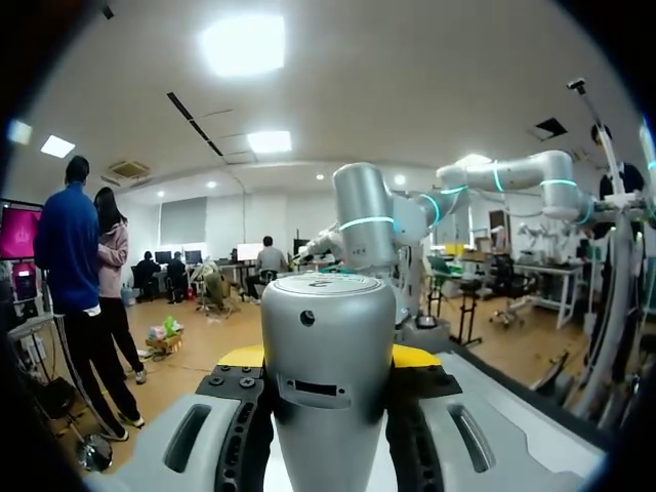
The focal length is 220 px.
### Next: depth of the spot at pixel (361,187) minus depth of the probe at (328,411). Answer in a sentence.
It's 0.29 metres deeper.

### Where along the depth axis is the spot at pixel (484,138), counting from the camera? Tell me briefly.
Roughly 2.35 metres from the viewpoint.

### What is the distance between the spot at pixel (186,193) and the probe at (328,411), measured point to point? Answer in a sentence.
It comes to 5.48 metres.

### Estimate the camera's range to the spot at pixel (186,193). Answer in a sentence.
That's 4.07 metres.

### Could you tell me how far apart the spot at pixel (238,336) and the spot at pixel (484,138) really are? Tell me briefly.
Looks like 4.45 metres.

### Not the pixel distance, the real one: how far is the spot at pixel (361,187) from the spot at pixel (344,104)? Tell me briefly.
approx 2.30 metres

